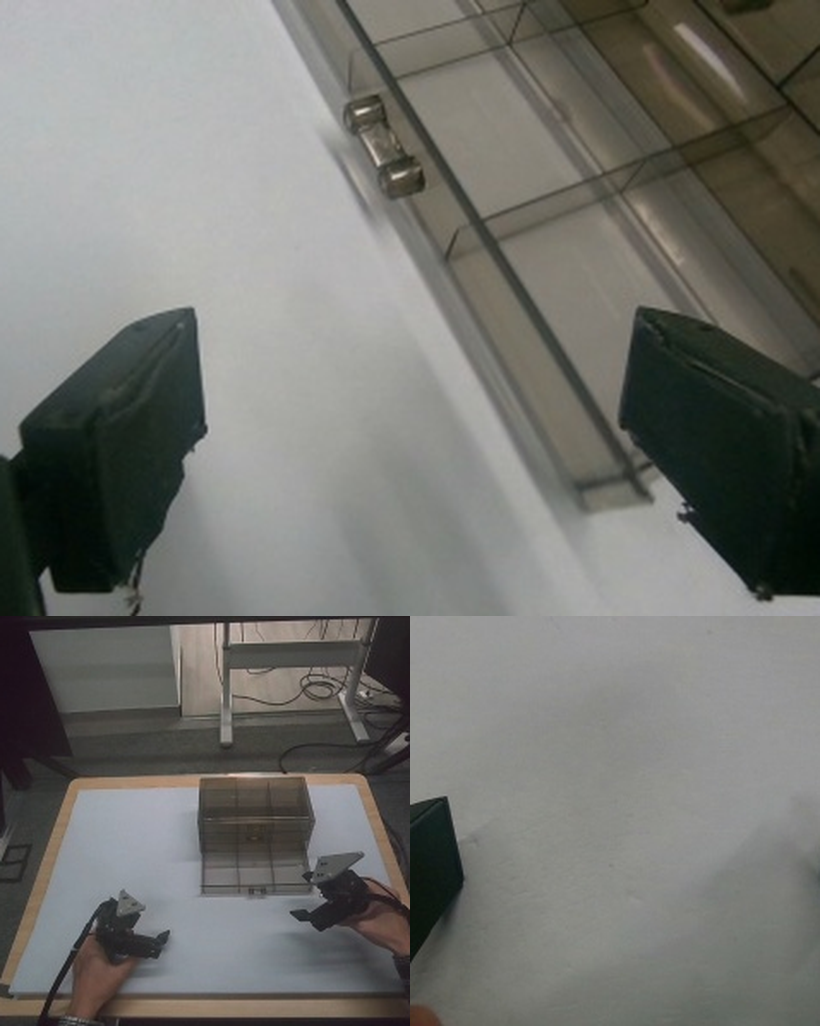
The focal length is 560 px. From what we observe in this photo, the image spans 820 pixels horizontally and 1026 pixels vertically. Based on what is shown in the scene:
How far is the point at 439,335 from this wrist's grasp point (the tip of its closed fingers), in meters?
0.050

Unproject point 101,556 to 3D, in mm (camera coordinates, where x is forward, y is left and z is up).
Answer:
(65, 38, -30)

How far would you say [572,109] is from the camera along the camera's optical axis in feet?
0.676

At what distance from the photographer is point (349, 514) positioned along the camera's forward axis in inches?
5.48

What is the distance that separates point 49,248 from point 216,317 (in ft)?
0.173

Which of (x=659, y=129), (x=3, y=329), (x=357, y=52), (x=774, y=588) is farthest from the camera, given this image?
(x=659, y=129)

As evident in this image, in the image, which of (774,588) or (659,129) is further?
(659,129)

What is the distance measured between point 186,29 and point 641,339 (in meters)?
0.185

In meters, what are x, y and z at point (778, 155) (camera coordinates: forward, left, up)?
(0.188, -0.118, 0.049)

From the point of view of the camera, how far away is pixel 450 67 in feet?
0.669

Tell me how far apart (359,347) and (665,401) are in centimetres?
8.7

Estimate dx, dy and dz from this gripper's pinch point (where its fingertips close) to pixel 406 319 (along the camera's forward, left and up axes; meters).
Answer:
(0.050, 0.001, 0.003)

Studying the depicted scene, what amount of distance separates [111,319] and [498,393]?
0.109m

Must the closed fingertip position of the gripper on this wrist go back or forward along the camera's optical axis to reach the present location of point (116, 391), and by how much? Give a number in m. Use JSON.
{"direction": "back", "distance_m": 0.045}

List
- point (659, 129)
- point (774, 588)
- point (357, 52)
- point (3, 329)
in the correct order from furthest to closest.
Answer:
point (659, 129) → point (357, 52) → point (3, 329) → point (774, 588)

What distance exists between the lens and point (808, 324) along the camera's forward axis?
7.25 inches

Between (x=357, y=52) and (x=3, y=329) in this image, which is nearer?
(x=3, y=329)

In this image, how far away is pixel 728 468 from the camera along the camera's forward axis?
0.076 meters

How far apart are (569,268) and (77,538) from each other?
0.152m

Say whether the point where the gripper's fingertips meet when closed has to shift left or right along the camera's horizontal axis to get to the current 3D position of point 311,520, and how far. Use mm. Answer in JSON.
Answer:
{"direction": "left", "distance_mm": 24}

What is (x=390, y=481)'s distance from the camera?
0.144 meters

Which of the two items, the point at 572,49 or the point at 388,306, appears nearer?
the point at 388,306

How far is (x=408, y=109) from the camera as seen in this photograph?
0.158 metres

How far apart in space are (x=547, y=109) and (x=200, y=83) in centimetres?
12.2

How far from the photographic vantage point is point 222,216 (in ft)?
0.540

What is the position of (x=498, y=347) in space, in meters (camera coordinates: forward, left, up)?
(0.164, -0.025, -0.012)

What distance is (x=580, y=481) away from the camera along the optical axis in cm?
15.4
